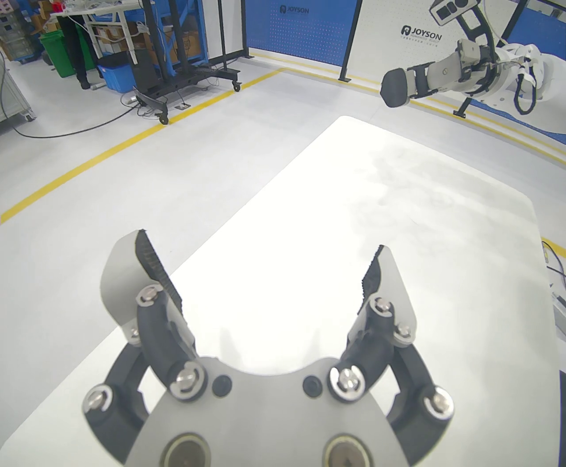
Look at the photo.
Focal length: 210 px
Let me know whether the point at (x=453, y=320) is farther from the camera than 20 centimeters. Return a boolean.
True
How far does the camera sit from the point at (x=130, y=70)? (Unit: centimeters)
208.2 centimeters.
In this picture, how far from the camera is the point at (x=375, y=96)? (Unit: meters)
2.415 meters.
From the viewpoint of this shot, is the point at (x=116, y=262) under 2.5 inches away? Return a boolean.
False
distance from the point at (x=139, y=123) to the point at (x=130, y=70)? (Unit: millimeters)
874 millimeters.
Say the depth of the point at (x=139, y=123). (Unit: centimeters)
179.4 centimeters.
